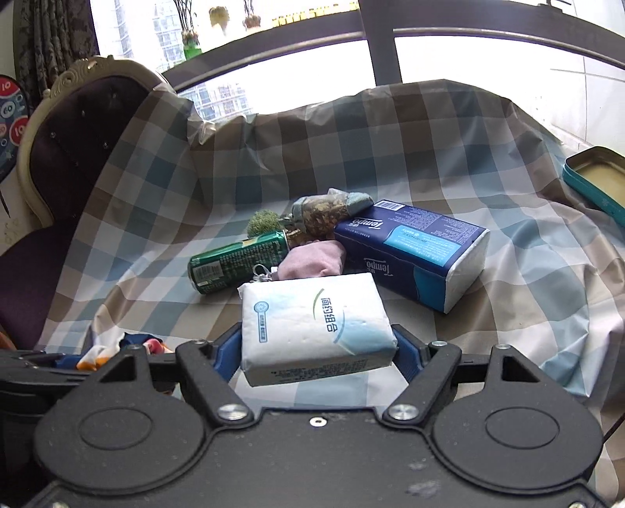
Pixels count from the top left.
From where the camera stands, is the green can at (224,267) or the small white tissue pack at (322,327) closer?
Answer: Closer: the small white tissue pack
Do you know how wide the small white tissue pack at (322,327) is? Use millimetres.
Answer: Close to 62 millimeters.
